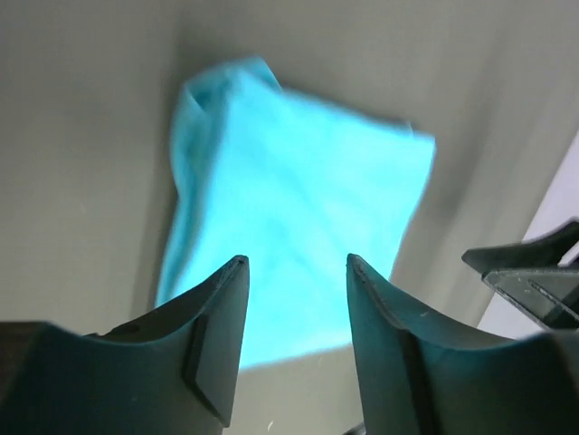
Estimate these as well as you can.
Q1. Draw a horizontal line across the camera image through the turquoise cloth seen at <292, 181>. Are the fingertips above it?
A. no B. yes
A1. A

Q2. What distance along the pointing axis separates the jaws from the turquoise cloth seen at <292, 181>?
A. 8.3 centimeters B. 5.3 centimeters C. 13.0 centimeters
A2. A

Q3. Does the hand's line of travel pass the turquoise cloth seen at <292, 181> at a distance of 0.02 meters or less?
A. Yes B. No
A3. B

